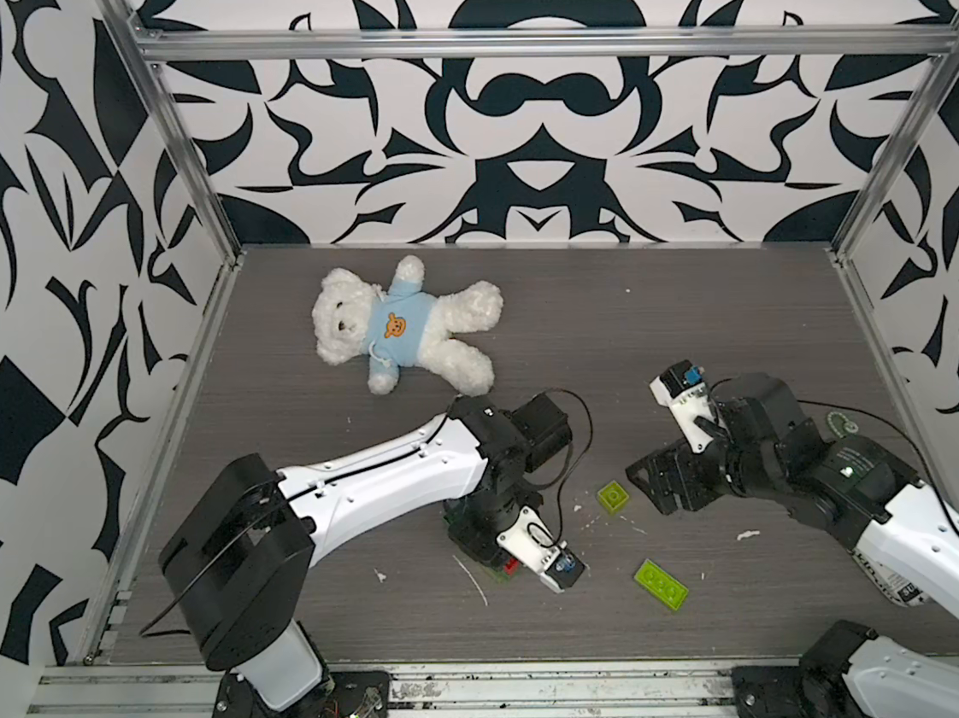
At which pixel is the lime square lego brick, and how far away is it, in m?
(613, 496), 0.902 m
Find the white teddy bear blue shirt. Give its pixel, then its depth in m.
(392, 327), 1.009 m
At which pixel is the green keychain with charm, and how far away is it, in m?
(839, 425), 0.998 m
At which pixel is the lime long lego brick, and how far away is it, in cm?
(657, 581), 84.2 cm
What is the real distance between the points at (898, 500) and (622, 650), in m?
0.430
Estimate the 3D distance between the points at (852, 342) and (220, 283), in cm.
116.5
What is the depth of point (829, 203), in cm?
119.8
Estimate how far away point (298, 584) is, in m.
0.443
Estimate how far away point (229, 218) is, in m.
1.214
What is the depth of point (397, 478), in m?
0.516
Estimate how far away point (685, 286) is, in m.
1.214
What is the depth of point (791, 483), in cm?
55.7
